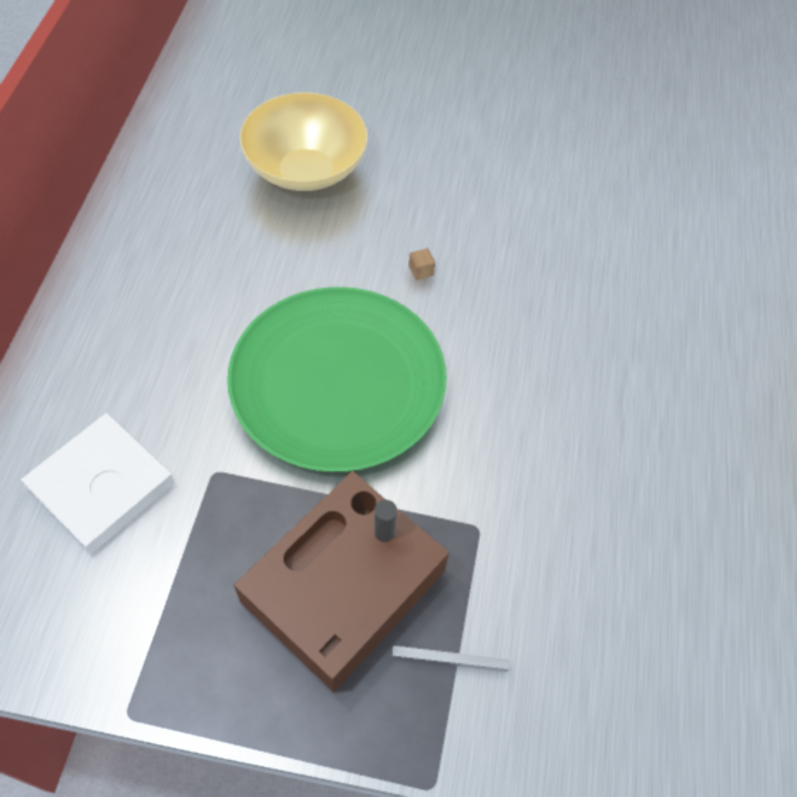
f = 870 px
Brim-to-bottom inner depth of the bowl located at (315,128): 56 mm
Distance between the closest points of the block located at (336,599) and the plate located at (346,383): 16 mm
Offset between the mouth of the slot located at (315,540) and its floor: 24 mm
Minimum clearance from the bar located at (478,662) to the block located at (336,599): 13 mm
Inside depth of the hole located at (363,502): 47 mm
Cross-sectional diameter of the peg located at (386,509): 21 mm
